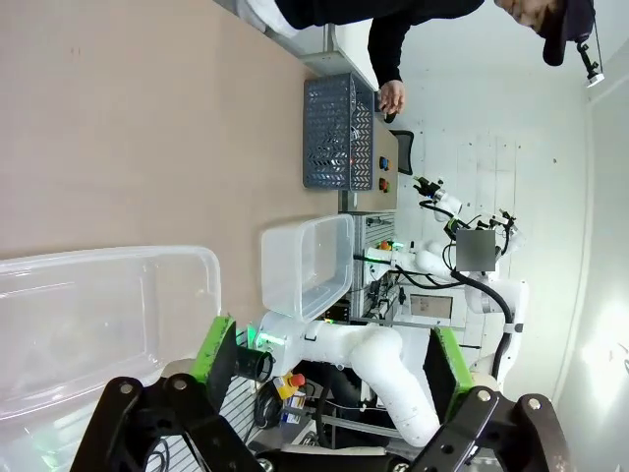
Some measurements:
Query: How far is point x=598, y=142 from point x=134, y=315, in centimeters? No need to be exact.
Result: 355
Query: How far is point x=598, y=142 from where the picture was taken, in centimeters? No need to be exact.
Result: 239
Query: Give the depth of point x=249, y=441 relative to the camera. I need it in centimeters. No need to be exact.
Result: 97
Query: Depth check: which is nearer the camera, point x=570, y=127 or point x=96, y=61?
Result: point x=96, y=61
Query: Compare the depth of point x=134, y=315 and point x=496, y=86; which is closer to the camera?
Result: point x=134, y=315
